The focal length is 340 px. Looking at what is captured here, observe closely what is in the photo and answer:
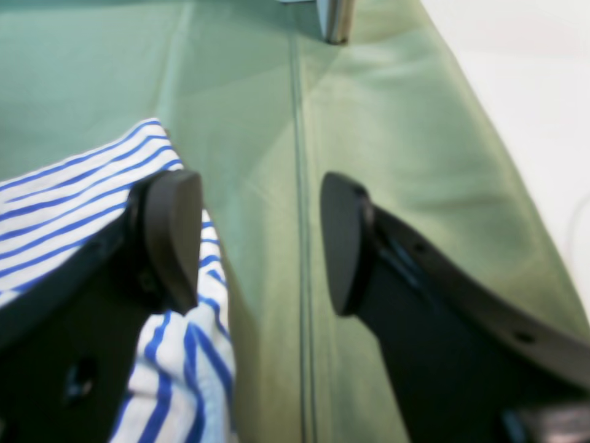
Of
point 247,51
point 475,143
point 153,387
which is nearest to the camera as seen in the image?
point 153,387

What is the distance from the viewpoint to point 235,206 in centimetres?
26.1

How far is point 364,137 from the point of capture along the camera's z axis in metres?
0.305

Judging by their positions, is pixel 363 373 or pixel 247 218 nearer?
pixel 363 373

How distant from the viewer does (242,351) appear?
20.0 centimetres

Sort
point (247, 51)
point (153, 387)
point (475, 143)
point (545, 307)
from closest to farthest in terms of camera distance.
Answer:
point (153, 387), point (545, 307), point (475, 143), point (247, 51)

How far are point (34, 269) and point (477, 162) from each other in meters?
0.344

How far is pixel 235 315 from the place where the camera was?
0.212 meters

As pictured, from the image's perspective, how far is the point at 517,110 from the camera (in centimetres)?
33.3

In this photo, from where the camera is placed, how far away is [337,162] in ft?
0.951

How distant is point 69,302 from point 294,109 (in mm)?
299

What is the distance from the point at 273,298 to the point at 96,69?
13.35 inches

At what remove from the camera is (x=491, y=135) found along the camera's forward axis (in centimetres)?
29.4

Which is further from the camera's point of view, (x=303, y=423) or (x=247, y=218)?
(x=247, y=218)

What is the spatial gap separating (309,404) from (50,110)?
36.4 centimetres

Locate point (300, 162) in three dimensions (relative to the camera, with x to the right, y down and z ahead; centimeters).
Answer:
(0.3, -5.0, 28.9)

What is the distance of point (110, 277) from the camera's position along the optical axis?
73 mm

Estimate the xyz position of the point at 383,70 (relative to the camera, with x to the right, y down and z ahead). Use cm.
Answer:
(8.9, -15.5, 35.6)

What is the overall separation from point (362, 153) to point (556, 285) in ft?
0.526

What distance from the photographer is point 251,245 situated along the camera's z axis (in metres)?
0.242

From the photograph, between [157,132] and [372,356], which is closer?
[372,356]

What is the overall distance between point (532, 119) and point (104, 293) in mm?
376

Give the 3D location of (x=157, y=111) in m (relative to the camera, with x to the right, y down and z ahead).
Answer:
(-0.139, -0.111, 0.325)
